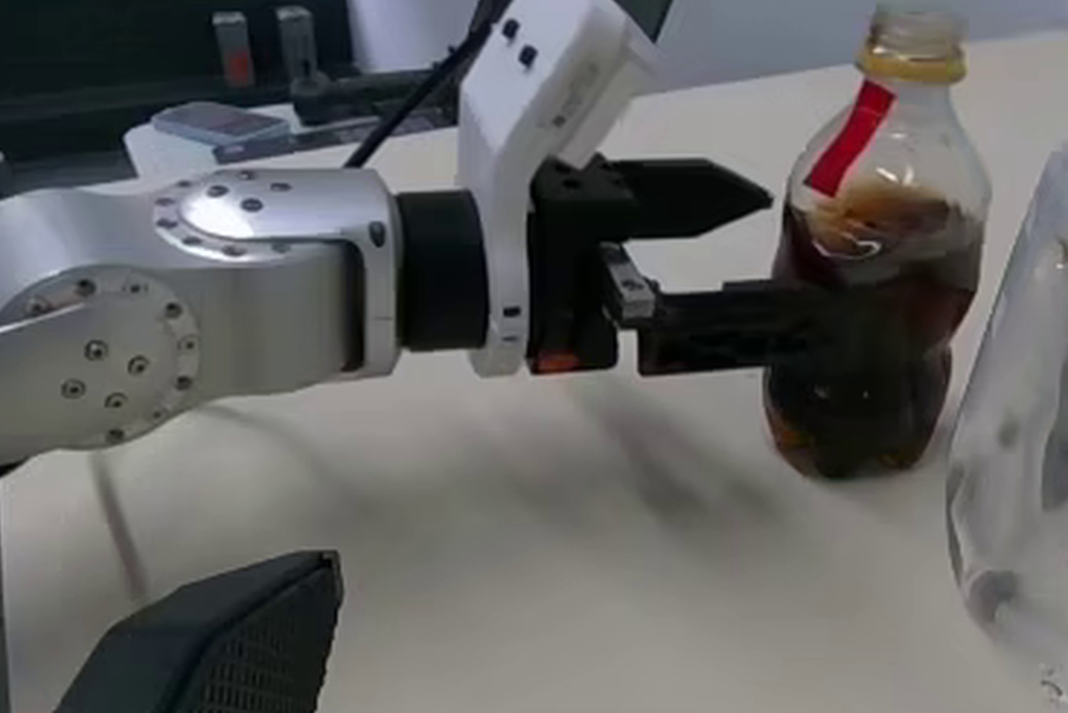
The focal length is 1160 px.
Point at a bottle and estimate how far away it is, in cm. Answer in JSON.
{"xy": [889, 187], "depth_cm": 34.7}
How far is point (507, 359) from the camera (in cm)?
34.1
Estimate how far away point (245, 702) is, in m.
0.079
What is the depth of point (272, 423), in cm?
43.6
